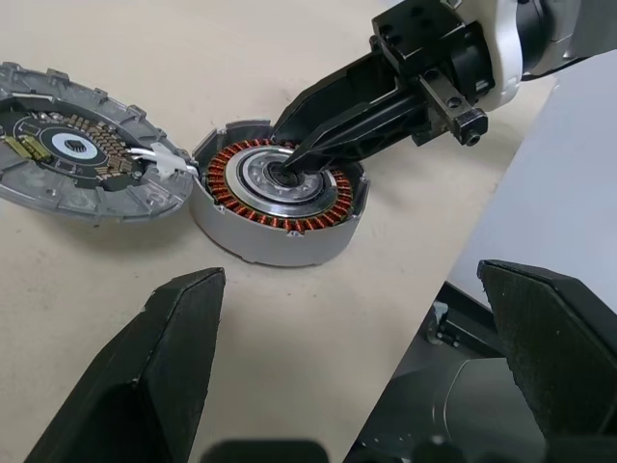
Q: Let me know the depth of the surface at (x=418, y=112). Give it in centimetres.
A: 18
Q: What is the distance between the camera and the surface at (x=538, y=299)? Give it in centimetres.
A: 8
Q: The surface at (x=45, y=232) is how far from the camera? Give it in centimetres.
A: 15
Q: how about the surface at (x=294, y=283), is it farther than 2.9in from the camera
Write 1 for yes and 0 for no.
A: 1
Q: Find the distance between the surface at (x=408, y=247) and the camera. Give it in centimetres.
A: 21
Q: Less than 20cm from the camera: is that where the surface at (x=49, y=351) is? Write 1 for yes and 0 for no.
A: 1
